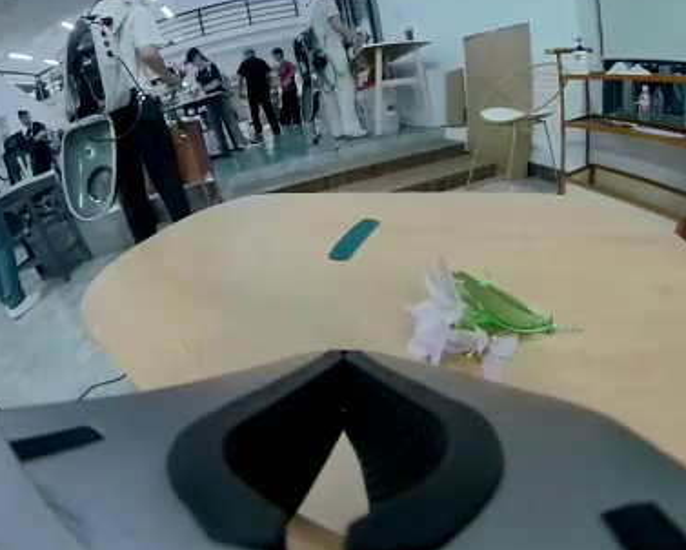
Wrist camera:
Not the pixel distance, the real one: how far is the spot at pixel (x=488, y=326) from the spot at pixel (x=561, y=95)?
(A) 26.3 inches
(B) 112.4 inches
(C) 54.4 inches
(D) 232.2 inches
C

the camera and the spot at pixel (x=517, y=95) more than 100 inches apart?
(A) Yes
(B) No
B

Which has the larger depth value, the spot at pixel (x=488, y=326) or the spot at pixel (x=519, y=203)?
(A) the spot at pixel (x=488, y=326)
(B) the spot at pixel (x=519, y=203)
B

Depth of the spot at pixel (x=519, y=326) from the viewer?
(A) 8.2 inches
(B) 17.5 inches
A

Okay, the spot at pixel (x=335, y=33) versus the spot at pixel (x=561, y=95): which one's closer to the camera?
(A) the spot at pixel (x=335, y=33)
(B) the spot at pixel (x=561, y=95)
B

Is it more than 50 inches from the camera to the spot at pixel (x=326, y=122)?
(A) Yes
(B) No
A

